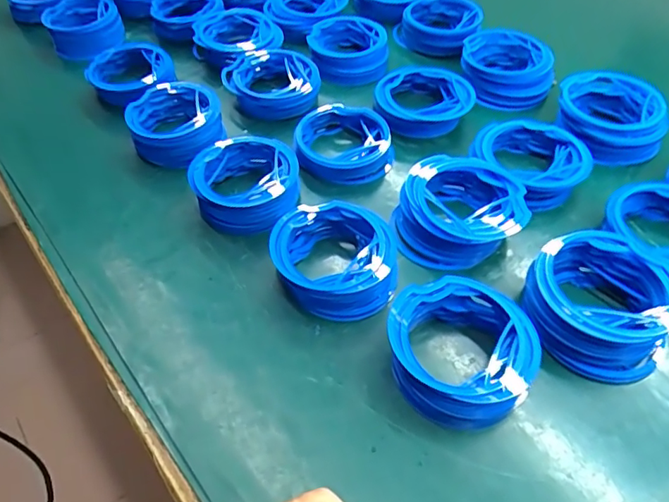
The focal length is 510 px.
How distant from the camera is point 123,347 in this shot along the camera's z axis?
0.39 meters

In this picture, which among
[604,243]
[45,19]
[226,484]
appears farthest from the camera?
[45,19]

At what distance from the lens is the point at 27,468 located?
1.09 m

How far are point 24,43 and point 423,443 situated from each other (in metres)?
0.83

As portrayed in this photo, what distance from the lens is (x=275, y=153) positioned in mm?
487

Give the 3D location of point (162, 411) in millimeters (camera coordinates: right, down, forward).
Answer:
(-124, 116, 359)

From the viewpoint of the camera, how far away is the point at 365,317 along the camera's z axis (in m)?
0.42

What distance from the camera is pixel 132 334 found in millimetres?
398

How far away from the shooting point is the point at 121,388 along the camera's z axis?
0.37 metres

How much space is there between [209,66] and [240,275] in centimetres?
34.4

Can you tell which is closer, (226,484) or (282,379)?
(226,484)

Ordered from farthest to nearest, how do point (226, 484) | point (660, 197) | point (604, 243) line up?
point (660, 197) > point (604, 243) > point (226, 484)

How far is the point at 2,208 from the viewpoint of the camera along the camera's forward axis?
4.386 feet

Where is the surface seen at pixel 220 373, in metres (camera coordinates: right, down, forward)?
(-0.086, 0.092, 0.378)

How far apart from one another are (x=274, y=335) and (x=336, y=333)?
5.0cm

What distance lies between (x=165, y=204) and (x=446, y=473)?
0.34m

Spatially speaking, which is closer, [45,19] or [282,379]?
[282,379]

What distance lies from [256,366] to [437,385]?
0.430ft

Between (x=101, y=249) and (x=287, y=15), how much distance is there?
0.40 meters

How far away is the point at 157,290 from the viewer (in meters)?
0.43

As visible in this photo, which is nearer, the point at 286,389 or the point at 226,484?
the point at 226,484

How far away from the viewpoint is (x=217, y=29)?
0.66 meters

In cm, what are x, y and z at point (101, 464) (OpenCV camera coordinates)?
(-50.8, 46.7, 107.5)
